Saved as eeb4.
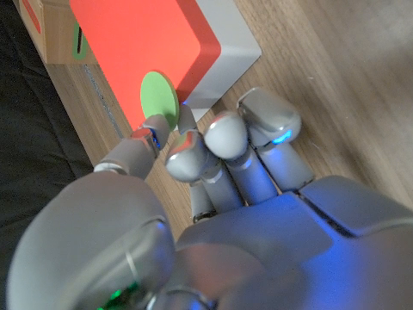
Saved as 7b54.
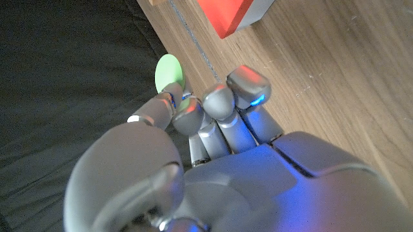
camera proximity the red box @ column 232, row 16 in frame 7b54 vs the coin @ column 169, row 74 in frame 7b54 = coin
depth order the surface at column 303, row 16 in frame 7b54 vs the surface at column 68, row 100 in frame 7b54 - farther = surface at column 68, row 100 in frame 7b54
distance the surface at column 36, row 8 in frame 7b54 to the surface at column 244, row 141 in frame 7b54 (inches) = 39.0
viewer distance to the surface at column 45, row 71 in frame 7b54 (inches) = 23.2
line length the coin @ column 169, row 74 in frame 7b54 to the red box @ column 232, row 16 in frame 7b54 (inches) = 4.0
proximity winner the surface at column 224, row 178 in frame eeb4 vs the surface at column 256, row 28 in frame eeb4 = surface at column 224, row 178 in frame eeb4
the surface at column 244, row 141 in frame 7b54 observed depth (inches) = 3.7
